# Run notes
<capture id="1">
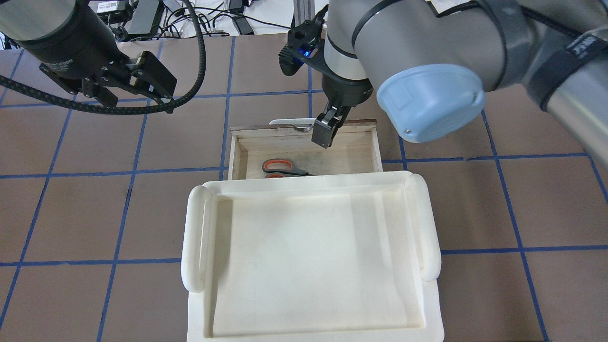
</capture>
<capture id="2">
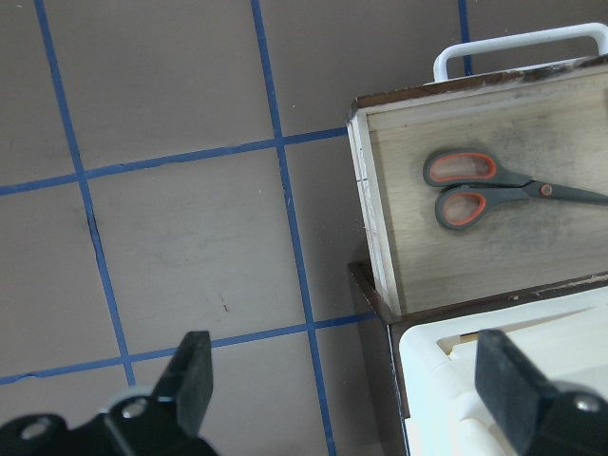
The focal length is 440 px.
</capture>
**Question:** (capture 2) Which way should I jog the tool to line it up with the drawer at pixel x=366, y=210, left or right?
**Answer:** Right.

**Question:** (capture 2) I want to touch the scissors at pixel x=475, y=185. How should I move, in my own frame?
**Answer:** Estimate: 140 mm right, 22 mm up and 282 mm forward.

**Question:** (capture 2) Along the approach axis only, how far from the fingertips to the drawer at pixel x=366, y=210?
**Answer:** Estimated 260 mm.

